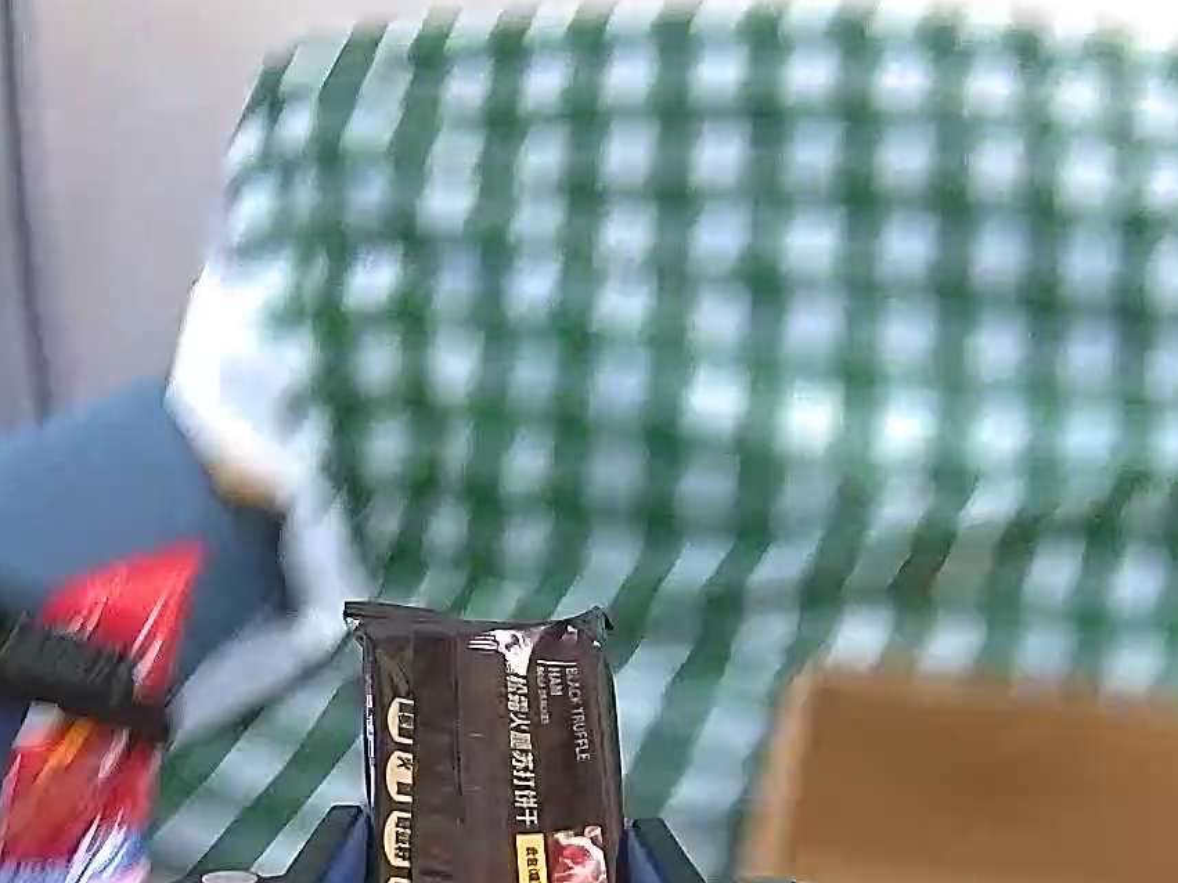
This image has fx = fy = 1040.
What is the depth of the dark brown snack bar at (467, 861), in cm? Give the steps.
True size ~ 2.9 cm
Edges: (370, 860), (623, 863)
Size in the image = sqrt((623 - 370)**2 + (863 - 860)**2) = 253 px
Distance from the camera = focal length * true size / size in the image = 1040 * 2.9 / 253 = 11.9 cm
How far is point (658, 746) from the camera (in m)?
0.572
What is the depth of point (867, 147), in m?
0.595
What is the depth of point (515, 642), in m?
0.141
